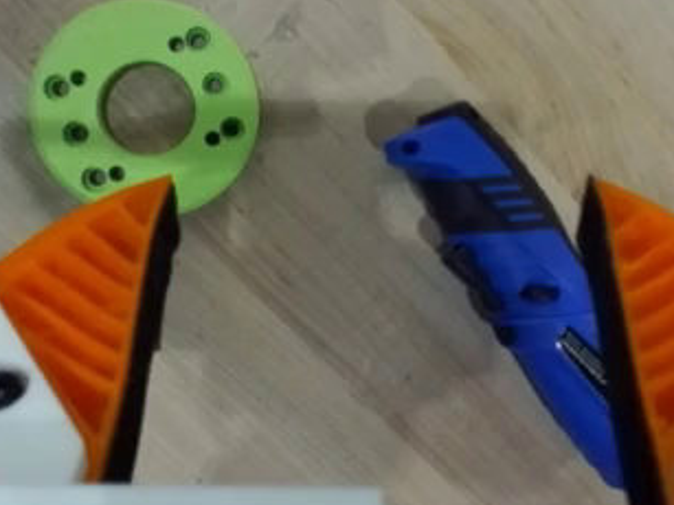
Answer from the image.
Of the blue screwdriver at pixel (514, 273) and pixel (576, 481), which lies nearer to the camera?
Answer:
That would be the blue screwdriver at pixel (514, 273).
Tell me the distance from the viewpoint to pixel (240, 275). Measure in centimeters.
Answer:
Around 36.5 centimeters.
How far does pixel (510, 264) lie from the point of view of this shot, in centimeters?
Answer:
Pixel (510, 264) sits about 33.0 centimeters away.
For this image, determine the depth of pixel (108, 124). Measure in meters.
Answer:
Approximately 0.345 meters.
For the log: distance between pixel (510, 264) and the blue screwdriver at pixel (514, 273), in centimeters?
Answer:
Around 0.4 centimeters, point to point.
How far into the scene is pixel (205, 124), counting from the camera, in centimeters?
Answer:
Around 34.4 centimeters.
